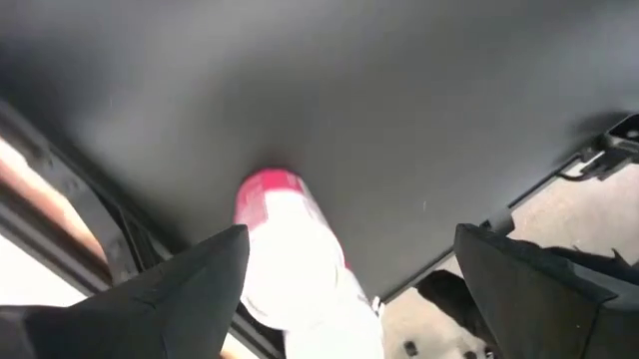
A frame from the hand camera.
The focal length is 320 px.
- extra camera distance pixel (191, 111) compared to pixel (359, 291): 3 cm.
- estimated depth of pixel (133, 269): 22 cm.
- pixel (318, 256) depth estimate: 19 cm.
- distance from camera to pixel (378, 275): 35 cm.
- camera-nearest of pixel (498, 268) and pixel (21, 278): Pixel (498, 268).
